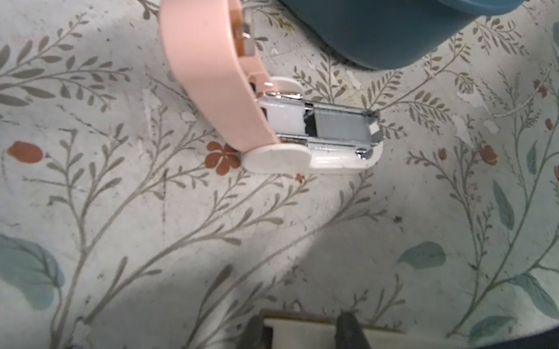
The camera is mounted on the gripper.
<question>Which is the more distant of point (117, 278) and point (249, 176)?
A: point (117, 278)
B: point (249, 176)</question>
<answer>B: point (249, 176)</answer>
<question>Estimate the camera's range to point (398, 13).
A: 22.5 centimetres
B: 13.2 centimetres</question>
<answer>B: 13.2 centimetres</answer>
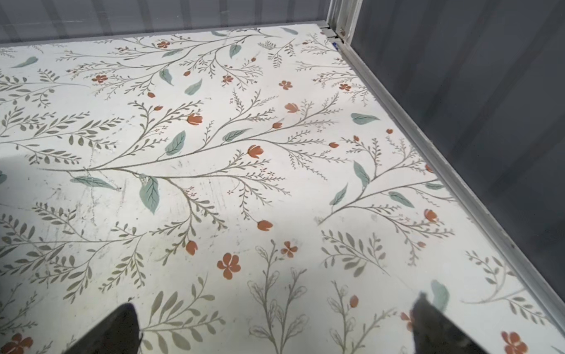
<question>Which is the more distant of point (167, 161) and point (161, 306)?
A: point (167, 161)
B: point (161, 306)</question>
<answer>A: point (167, 161)</answer>
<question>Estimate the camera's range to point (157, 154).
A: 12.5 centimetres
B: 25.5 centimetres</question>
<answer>B: 25.5 centimetres</answer>
